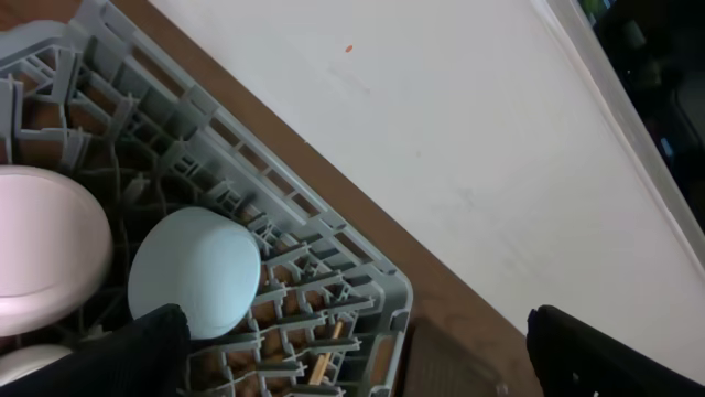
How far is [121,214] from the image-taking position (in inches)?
13.30

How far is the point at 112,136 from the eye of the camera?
353 mm

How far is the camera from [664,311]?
0.651 metres

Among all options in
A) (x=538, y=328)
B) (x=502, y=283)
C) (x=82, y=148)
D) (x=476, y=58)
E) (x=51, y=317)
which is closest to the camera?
(x=538, y=328)

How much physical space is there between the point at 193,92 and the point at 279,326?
0.897 ft

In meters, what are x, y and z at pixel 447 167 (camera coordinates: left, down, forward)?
(-0.139, -0.048, 0.538)

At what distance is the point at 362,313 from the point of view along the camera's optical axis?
1.600 feet

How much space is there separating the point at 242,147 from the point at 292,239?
14.0cm

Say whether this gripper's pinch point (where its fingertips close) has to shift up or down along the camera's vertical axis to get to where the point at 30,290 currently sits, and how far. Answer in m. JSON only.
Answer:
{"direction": "down", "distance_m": 0.024}

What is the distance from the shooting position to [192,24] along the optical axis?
18.54 inches

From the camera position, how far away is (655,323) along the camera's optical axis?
0.685 metres

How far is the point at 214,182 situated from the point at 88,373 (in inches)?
14.79

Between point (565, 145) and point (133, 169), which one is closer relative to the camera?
point (133, 169)

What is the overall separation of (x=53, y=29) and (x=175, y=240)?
0.252 metres

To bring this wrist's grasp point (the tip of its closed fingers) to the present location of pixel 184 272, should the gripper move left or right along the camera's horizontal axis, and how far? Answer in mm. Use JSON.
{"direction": "left", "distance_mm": 137}

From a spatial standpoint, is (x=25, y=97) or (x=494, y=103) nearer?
(x=25, y=97)

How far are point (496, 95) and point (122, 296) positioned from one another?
1.499ft

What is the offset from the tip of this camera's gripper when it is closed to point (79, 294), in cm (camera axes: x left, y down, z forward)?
(19.3, 3.4, 15.4)

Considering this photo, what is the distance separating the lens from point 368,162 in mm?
573

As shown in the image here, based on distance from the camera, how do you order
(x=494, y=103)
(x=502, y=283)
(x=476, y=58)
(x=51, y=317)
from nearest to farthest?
(x=51, y=317)
(x=476, y=58)
(x=494, y=103)
(x=502, y=283)

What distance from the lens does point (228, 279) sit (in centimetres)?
31.4

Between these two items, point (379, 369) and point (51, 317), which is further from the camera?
point (379, 369)

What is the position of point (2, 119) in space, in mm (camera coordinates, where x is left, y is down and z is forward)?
(284, -64, 286)

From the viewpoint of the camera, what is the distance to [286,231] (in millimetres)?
459

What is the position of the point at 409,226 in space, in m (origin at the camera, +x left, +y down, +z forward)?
(-0.100, 0.050, 0.664)

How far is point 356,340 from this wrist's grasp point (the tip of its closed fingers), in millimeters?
365

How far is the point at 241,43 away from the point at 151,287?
1.111 feet
